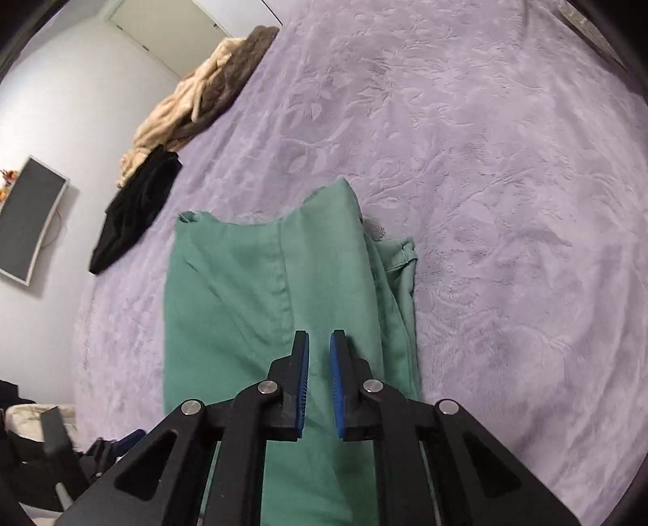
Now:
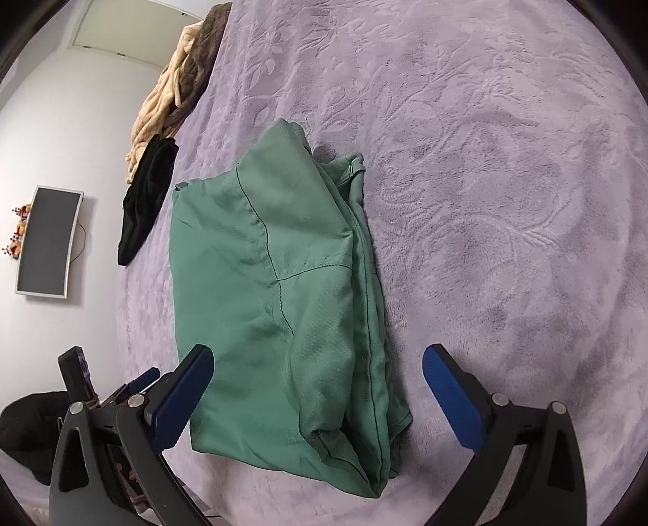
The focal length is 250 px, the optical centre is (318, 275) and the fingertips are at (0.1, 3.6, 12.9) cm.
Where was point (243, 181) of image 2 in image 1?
[284, 241]
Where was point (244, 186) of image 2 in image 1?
[284, 247]
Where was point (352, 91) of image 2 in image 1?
[408, 168]
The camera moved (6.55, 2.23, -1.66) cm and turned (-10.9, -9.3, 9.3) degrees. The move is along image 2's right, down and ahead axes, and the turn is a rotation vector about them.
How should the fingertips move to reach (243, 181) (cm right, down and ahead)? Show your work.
Same point in image 1: (284, 241)
Lens distortion: too large to triangulate
Estimated depth ≈ 19.9 cm
Right of the camera ≈ -6.5 cm
Down from the camera ≈ -8.2 cm
From the fingertips = (right, down, depth) - fingertips = (-6.5, -8.2, 19.9) - (0.1, 3.6, 12.9) = (-6.6, -11.8, 7.0) cm
Between the fingers? no
